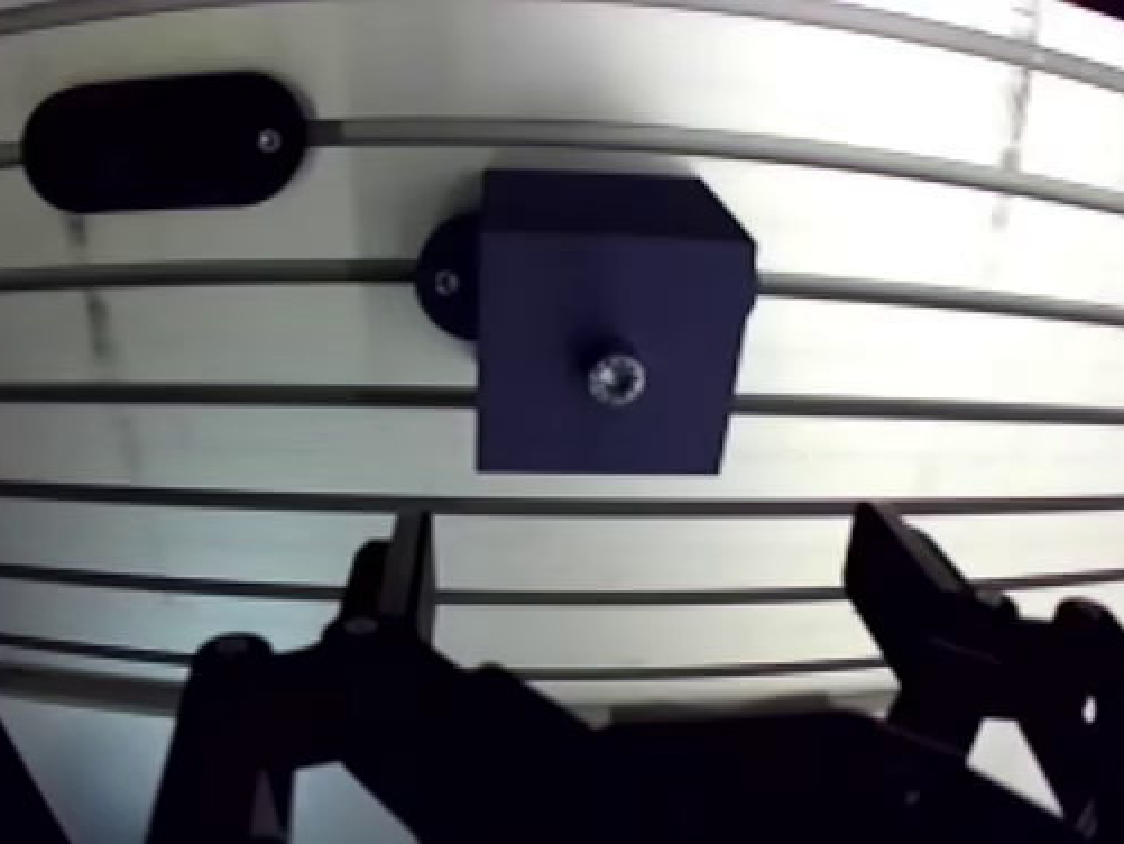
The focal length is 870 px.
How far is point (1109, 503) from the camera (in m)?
0.36
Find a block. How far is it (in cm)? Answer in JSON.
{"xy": [546, 315], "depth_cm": 22.9}
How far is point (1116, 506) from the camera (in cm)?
35.8
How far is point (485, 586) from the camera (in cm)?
37.1
